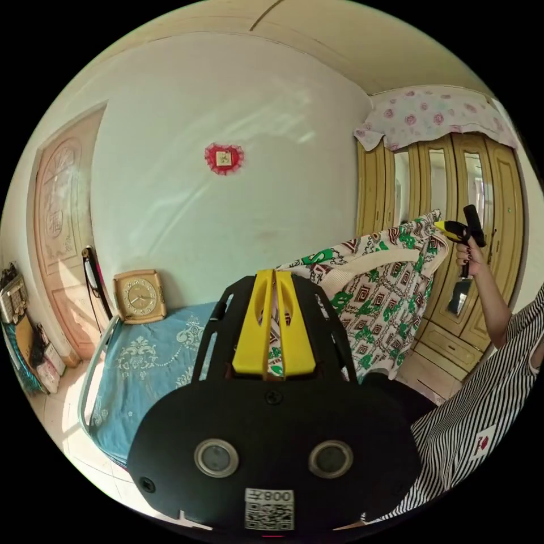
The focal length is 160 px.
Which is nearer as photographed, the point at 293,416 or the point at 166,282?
the point at 293,416

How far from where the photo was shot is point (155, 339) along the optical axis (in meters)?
0.842

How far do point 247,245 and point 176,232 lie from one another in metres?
0.600

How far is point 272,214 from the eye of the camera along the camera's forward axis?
133.6cm

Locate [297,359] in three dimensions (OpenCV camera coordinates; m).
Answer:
(0.010, 0.037, 0.065)

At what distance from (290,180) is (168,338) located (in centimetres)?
158.5

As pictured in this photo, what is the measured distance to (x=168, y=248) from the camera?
1075 millimetres

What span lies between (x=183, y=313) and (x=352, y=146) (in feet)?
8.125

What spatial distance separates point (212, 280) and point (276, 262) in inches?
24.58

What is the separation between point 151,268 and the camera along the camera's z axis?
105.7 cm

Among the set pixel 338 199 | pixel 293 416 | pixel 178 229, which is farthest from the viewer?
pixel 338 199

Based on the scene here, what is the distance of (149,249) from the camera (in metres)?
1.005

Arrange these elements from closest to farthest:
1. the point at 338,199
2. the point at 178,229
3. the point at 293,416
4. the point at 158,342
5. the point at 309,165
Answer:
1. the point at 293,416
2. the point at 158,342
3. the point at 178,229
4. the point at 309,165
5. the point at 338,199

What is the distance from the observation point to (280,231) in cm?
143.4

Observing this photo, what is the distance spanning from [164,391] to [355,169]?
259.4 centimetres

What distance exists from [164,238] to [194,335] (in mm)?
759

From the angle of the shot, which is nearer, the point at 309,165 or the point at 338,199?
the point at 309,165

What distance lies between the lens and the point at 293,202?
1.374 meters

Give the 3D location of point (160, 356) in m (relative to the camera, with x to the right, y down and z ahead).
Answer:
(-0.691, 0.483, 0.732)

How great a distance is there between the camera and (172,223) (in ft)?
3.362

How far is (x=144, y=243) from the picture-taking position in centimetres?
97.1

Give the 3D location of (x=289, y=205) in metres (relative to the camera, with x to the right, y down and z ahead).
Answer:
(0.124, -0.647, 1.370)

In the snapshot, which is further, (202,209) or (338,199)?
(338,199)
